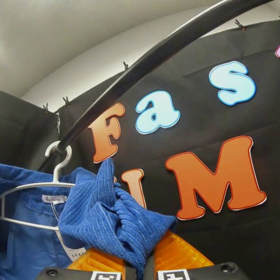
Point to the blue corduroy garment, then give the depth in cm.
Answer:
[112,218], 10.2 cm

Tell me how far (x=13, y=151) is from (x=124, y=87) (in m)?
1.034

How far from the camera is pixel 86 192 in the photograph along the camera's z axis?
5.32 inches

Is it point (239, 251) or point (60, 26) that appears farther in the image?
point (60, 26)

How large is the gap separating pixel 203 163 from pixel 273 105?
44.6 cm

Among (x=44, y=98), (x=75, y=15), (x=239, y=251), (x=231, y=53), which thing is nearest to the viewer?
(x=239, y=251)

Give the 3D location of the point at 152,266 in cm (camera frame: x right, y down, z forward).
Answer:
(0.6, 7.1, 6.7)

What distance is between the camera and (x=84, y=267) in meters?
0.065

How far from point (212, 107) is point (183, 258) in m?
0.817

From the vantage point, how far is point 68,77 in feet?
5.999

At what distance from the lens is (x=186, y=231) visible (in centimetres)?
68.3

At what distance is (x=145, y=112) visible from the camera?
3.202 ft

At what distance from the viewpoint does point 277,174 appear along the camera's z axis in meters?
0.547

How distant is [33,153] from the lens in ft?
3.350

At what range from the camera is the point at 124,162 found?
94.0cm

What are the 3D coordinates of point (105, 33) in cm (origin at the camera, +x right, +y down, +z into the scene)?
(-40.0, -144.9, 176.3)

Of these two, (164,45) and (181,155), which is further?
(181,155)

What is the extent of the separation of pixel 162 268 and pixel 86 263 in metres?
0.039
